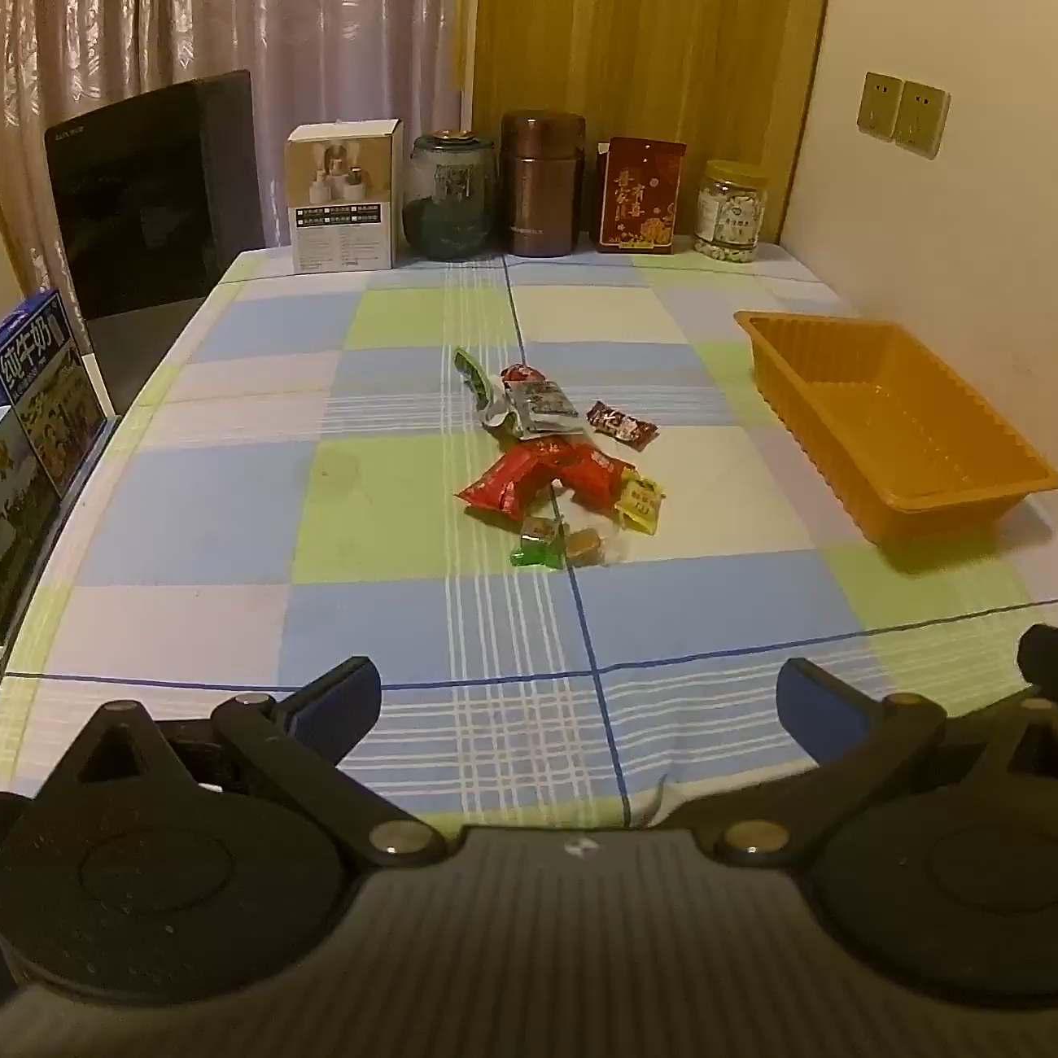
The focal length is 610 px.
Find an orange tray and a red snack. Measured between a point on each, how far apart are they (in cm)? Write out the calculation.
Orange tray: at (914, 453), depth ≈ 50.1 cm
Red snack: at (634, 431), depth ≈ 46.5 cm
Difference across the image ≈ 26.8 cm
Depth difference = 50.1 - 46.5 = 3.6 cm
Total distance = √(difference across the image² + depth difference²) = √(26.8² + 3.6²) = 27.0 cm
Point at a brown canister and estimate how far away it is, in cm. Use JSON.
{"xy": [539, 141], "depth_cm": 65.7}
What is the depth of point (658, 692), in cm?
31.6
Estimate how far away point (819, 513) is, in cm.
43.0
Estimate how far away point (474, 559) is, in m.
0.375
